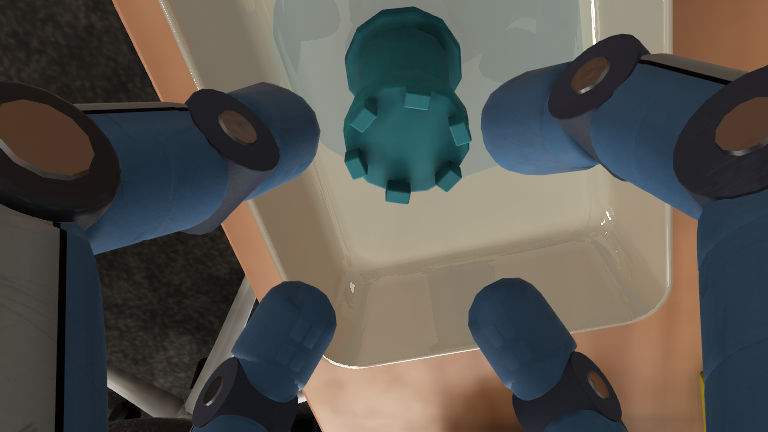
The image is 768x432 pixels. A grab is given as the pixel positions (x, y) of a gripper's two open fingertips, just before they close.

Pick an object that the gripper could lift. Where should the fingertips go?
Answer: [[308, 101], [500, 90]]

